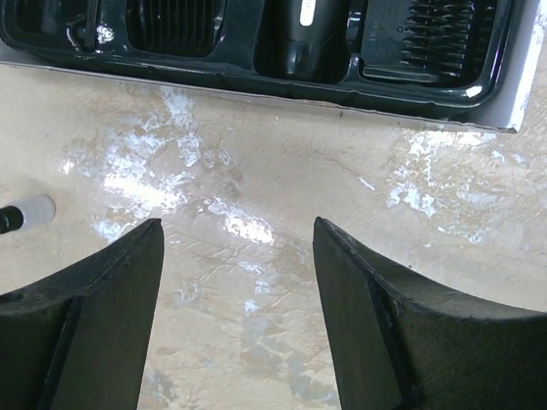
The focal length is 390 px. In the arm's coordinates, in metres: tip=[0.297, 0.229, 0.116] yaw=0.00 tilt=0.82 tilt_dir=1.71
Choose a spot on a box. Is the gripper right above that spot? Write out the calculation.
Box: pixel (502, 113)
Where the gripper would land: (264, 197)
Gap right in the image: about 0.113 m
Gap up in the image: about 0.046 m
Image right, in the arm's axes = (cos(yaw), sin(yaw)) = (cos(0.00), sin(0.00)) = (1.000, 0.000)
Image up, in the arm's axes = (-sin(yaw), cos(yaw)) = (0.000, 1.000)
Move = gap right * image right + gap up * image up = 0.113 * (1.000, 0.000) + 0.046 * (0.000, 1.000) = (0.113, 0.046) m
New position = tip + move = (0.297, 0.229) + (0.113, 0.046) = (0.410, 0.275) m
Distance to move = sqrt(0.113^2 + 0.046^2) = 0.122 m
Lined up (within 0.02 m)? 0.122 >= 0.02, so no
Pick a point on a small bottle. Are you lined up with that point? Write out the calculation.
Small bottle: pixel (24, 214)
Where the gripper would land: (264, 197)
Gap right in the image: about -0.150 m
Gap up in the image: about -0.009 m
Image right, in the arm's axes = (cos(yaw), sin(yaw)) = (cos(0.00), sin(0.00)) = (1.000, 0.000)
Image up, in the arm's axes = (-sin(yaw), cos(yaw)) = (0.000, 1.000)
Move = gap right * image right + gap up * image up = -0.150 * (1.000, 0.000) + (-0.009) * (0.000, 1.000) = (-0.150, -0.009) m
New position = tip + move = (0.297, 0.229) + (-0.150, -0.009) = (0.147, 0.220) m
Distance to move = sqrt((-0.150)^2 + (-0.009)^2) = 0.150 m
Lined up (within 0.02 m)? 0.150 >= 0.02, so no
